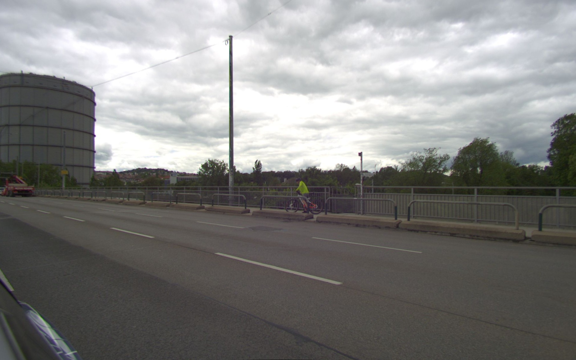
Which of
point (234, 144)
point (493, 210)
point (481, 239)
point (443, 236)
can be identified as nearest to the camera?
point (481, 239)

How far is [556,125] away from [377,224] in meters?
96.7

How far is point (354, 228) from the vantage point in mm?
10839

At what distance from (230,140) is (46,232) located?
13238 mm

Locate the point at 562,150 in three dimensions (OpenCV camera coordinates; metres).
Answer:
(69.58, -6.94, 74.50)

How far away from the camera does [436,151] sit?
51.4 m

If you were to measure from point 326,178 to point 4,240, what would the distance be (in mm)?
29291

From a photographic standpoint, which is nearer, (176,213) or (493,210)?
(493,210)

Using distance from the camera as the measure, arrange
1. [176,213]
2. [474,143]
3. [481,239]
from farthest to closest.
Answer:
[474,143]
[176,213]
[481,239]

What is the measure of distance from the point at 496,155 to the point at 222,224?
58938 mm

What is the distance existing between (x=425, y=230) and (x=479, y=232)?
1.42 meters

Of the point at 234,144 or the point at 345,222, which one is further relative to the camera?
the point at 234,144

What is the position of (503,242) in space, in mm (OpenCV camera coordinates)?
(5920, 1649, 8039)

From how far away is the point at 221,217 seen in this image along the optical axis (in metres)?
14.9

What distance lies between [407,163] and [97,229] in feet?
170

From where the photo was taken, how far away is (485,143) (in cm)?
5461

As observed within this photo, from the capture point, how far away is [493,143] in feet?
177

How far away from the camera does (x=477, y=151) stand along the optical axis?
53.7 m

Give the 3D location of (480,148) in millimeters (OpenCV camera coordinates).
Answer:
(36016, -5336, 54776)

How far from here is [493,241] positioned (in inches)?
316

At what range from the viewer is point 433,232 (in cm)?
929

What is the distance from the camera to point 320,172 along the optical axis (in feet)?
98.8

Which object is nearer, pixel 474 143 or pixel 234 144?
pixel 234 144
